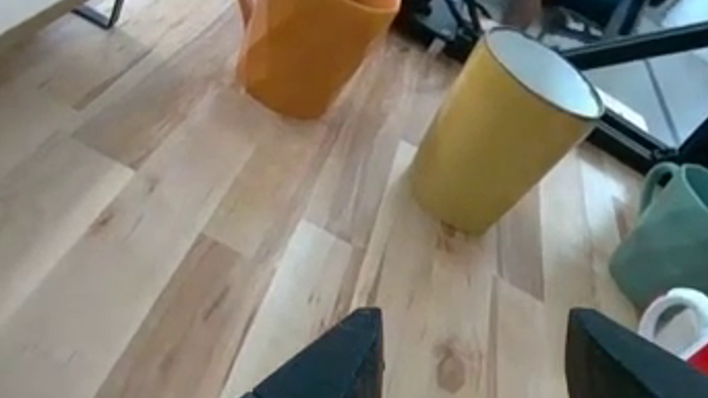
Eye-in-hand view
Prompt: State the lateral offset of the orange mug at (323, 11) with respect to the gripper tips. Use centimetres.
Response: left 7.1 centimetres

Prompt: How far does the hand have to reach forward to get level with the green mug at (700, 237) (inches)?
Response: 14.1 inches

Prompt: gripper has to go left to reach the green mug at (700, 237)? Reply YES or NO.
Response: NO

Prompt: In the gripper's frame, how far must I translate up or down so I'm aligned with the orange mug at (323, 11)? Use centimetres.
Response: up 3.8 centimetres

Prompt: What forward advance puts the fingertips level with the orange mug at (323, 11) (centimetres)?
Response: 33.1 centimetres

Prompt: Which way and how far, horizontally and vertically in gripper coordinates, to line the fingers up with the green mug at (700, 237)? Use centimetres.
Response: right 19.1 centimetres and down 12.0 centimetres

